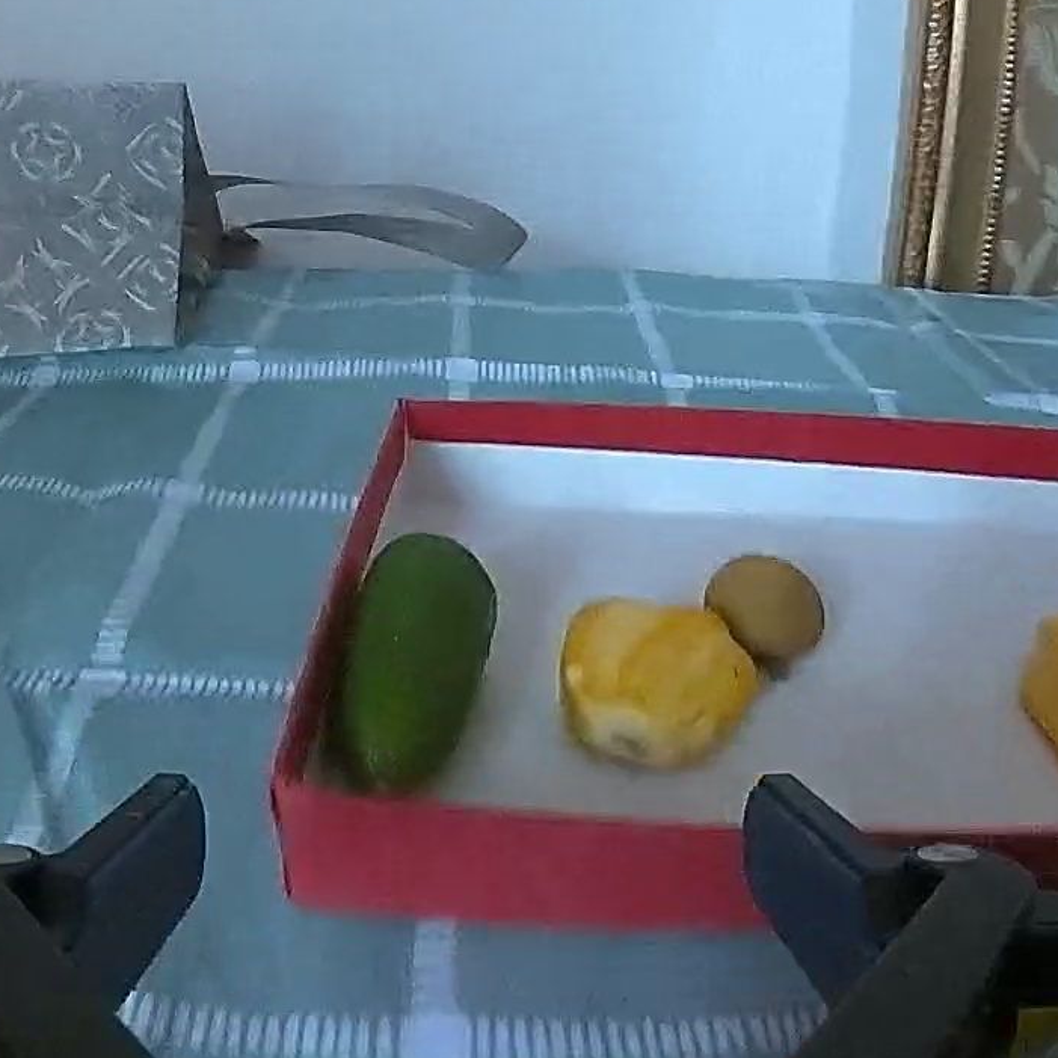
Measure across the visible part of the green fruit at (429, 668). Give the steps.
Actual size ≈ 3.1 cm
Opposite edges: (343, 650), (480, 679)
Size in the image = sqrt((480 - 343)^2 + (679 - 650)^2) = 140 px
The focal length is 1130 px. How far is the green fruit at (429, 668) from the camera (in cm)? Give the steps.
Depth = focal length * actual size / size in the image = 1130 * 3.1 / 140 = 25.0 cm
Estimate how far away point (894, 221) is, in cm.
67.3
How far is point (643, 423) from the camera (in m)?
0.36
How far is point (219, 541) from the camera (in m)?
0.34
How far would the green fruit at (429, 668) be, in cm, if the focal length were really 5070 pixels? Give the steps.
Depth = focal length * actual size / size in the image = 5070 * 3.1 / 140 = 112.3 cm
